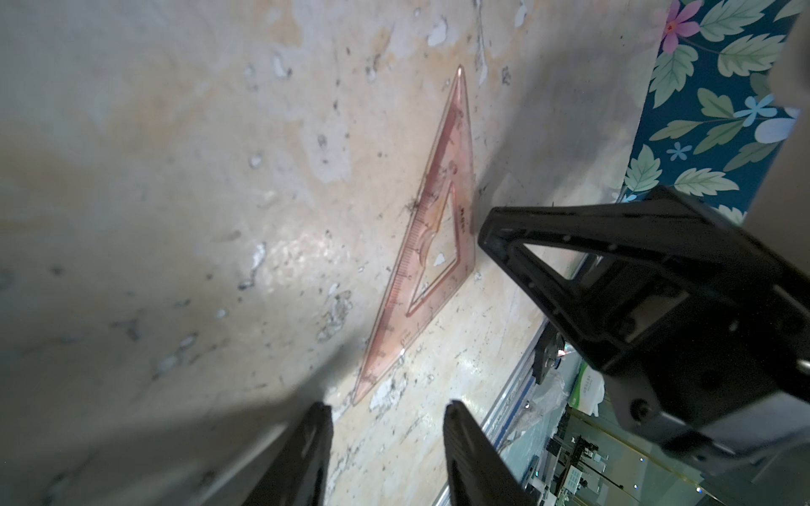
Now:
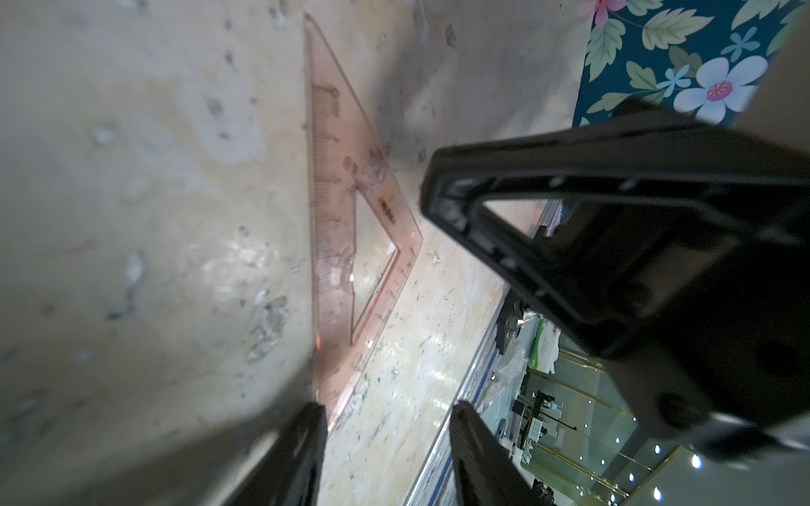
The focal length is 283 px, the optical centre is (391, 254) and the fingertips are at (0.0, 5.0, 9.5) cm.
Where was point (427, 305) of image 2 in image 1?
[466, 318]
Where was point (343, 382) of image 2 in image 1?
[384, 373]
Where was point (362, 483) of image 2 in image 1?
[391, 478]
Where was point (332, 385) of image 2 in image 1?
[375, 374]
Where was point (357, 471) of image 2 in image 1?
[389, 465]
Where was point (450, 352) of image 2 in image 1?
[484, 370]
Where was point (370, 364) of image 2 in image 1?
[409, 365]
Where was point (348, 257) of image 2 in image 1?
[401, 264]
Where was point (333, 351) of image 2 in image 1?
[380, 345]
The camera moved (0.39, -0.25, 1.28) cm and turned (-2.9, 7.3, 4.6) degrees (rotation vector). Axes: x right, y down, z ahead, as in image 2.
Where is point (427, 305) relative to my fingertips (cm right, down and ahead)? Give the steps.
Same point in image 1: (466, 318)
Lens distortion: small
With the camera's turn undone = (466, 318) rotated by (2.9, -7.3, -4.6) degrees = (432, 297)
Parallax in y = 297 - 305 = -8 px, too small to triangulate
Estimated depth: about 14.1 cm
Right of the camera: about 1.8 cm
Down from the camera: about 2.3 cm
Offset = (right, down, depth) - fingertips = (1.8, 2.3, 14.1) - (0.0, 5.0, 9.5) = (1.8, -2.7, 4.6) cm
Is that point where the fingertips would close? no
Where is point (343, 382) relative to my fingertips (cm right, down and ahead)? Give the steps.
Same point in image 1: (384, 373)
Lens distortion: small
With the camera's turn undone = (384, 373) rotated by (2.9, -7.3, -4.6) degrees = (357, 359)
Parallax in y = 359 - 382 = -23 px
Pixels from centre = 359 - 254 = 105 px
Depth = (focal length * move down - pixels from centre * move ahead) / parallax = (283 * (-0.25) - 105 * 1.28) / (-23) = (-70.75 - 134.4) / (-23) = -205.15 / (-23) = 8.9 cm
Right of the camera: about -1.5 cm
Down from the camera: about 3.8 cm
Offset = (right, down, depth) - fingertips = (-1.5, 3.8, 8.9) - (0.0, 5.0, 9.5) = (-1.5, -1.2, -0.6) cm
Is that point where the fingertips would close? maybe
